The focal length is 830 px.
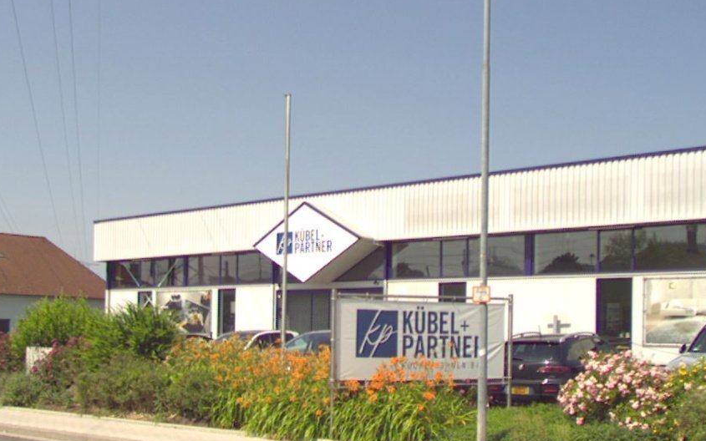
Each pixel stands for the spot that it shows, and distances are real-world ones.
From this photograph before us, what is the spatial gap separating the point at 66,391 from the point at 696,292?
61.8ft

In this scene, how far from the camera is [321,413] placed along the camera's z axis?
39.1 ft

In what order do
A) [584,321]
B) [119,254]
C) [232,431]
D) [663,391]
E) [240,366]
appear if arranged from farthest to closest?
1. [119,254]
2. [584,321]
3. [240,366]
4. [232,431]
5. [663,391]

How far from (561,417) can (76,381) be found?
33.5 ft

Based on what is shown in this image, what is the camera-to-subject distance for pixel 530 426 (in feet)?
35.5

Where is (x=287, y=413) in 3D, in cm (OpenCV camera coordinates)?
(-99, 285, 1238)

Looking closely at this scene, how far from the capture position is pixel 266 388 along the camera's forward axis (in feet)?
43.2

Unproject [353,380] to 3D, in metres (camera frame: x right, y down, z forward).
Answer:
(0.01, 2.23, 11.80)

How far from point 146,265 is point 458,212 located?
21319mm

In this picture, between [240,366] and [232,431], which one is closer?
[232,431]

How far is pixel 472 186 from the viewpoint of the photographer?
30.6 m

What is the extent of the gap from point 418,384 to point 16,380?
9749mm

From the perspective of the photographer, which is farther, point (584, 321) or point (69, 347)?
point (584, 321)

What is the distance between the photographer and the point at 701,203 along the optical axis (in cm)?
2582

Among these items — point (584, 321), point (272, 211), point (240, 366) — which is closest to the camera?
point (240, 366)

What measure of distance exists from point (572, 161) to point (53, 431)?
2001 centimetres

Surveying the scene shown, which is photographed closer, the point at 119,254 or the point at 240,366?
the point at 240,366

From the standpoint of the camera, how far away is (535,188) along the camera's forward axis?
29117mm

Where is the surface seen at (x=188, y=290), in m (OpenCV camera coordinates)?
(-8.01, 3.29, 40.00)

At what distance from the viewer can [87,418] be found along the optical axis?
49.7ft

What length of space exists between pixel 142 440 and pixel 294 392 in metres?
2.42

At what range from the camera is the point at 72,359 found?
57.1ft

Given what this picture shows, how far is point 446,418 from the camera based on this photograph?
1153cm
